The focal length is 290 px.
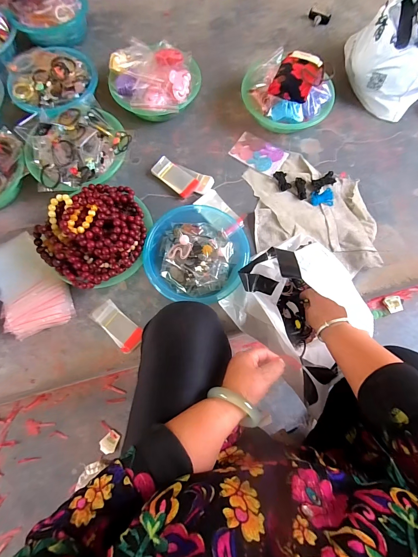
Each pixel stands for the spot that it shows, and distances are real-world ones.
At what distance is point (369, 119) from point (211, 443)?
95.1 centimetres

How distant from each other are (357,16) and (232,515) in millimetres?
1412

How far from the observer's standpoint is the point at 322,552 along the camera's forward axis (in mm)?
198

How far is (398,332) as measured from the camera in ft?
2.755

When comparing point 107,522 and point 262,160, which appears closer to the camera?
point 107,522

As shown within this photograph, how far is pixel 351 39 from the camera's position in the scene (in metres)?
0.854

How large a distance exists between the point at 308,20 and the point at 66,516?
1367 mm

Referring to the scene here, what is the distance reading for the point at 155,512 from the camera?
23.3 cm

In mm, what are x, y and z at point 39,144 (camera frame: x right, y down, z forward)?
(-400, -318, 678)

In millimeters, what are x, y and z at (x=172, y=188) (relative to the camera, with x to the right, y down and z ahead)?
(-94, -231, 738)

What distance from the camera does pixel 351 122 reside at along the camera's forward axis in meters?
0.828

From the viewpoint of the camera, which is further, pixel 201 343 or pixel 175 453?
pixel 201 343

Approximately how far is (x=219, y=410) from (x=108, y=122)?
0.700 metres

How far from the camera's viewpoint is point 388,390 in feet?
1.153

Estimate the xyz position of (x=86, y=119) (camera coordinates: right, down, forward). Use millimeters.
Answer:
(-297, -386, 696)

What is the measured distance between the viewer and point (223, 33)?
93.3 centimetres

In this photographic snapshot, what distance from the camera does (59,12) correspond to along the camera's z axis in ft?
2.727

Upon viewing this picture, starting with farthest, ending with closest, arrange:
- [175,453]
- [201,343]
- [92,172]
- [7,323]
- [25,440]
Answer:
[25,440], [92,172], [7,323], [201,343], [175,453]

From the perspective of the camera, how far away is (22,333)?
628 mm

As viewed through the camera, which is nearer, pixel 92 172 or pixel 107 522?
pixel 107 522

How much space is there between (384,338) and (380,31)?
803 millimetres

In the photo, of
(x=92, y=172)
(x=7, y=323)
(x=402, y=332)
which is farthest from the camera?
(x=402, y=332)

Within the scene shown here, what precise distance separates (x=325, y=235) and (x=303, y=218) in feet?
0.225
